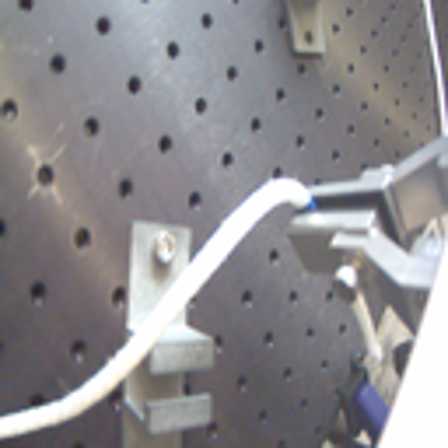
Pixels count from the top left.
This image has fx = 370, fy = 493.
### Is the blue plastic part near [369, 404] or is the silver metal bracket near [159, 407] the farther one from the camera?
The blue plastic part

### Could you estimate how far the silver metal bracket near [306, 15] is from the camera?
21.6 cm

